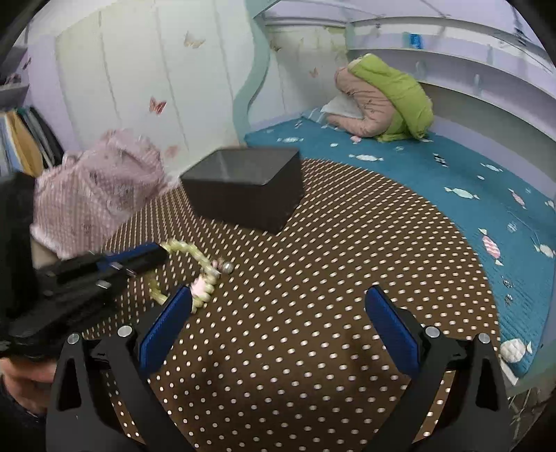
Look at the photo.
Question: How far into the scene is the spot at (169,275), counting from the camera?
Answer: The camera is 22.7 cm from the spot at (169,275).

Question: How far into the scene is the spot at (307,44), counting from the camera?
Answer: The camera is 123.7 cm from the spot at (307,44).

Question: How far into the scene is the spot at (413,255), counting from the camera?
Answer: The camera is 19.0 cm from the spot at (413,255).

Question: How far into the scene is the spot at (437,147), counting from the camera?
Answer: The camera is 98.0 cm from the spot at (437,147).

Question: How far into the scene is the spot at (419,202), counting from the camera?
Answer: The camera is 24.7 cm from the spot at (419,202).

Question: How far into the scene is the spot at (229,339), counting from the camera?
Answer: The camera is 16.2 cm from the spot at (229,339).

